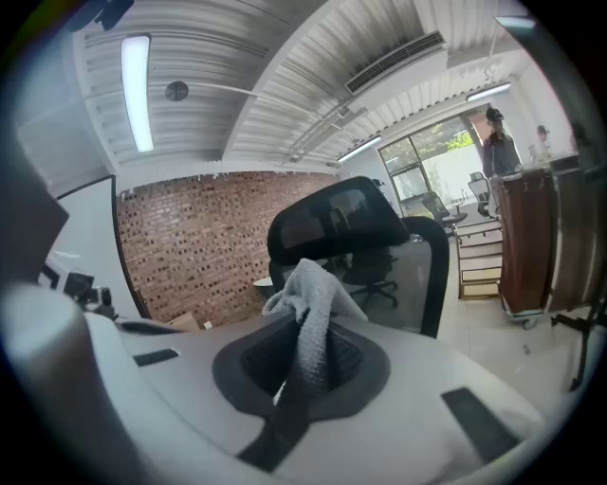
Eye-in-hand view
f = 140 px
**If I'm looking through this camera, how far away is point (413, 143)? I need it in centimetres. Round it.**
253 centimetres

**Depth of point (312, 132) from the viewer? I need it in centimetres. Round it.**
214 centimetres

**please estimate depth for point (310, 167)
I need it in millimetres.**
3247 millimetres

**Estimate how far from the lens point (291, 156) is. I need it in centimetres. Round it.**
250 centimetres

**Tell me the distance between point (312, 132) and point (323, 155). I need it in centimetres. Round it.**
102 centimetres

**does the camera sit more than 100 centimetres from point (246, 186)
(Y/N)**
Y

